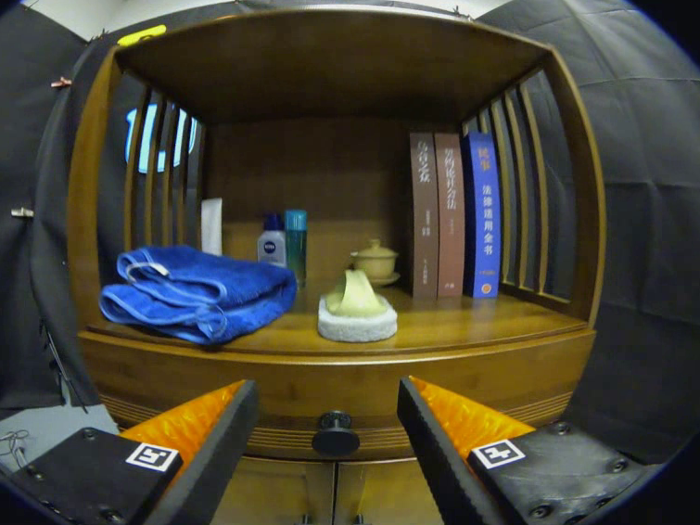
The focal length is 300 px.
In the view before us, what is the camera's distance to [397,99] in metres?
0.453

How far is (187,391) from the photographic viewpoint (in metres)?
0.216

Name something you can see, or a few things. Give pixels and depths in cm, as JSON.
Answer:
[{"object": "folded blue towel", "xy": [196, 294], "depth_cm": 25.5}, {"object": "lidded cup", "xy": [375, 262], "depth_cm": 47.8}, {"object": "sponge brush", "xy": [358, 313], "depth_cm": 25.7}, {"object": "shut drawer", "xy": [335, 392], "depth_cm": 22.3}, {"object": "white tube", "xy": [211, 225], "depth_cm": 47.7}]

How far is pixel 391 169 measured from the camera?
21.96 inches

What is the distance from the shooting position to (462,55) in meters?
0.283

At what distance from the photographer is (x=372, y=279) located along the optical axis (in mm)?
485

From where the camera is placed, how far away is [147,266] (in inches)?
10.67

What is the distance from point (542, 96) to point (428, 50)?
0.809 m

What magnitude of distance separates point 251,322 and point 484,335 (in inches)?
8.44

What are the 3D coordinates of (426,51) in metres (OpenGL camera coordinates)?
(0.105, 0.305, -0.285)

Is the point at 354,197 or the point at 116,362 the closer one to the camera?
the point at 116,362

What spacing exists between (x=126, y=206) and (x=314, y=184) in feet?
1.120

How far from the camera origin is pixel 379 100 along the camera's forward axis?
45.9 centimetres

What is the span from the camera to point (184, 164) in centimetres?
44.5

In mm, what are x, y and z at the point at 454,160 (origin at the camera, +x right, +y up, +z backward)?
(154, 169, -400)

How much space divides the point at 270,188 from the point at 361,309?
1.287ft

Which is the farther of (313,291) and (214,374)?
(313,291)

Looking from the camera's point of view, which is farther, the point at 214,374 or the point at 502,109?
the point at 502,109
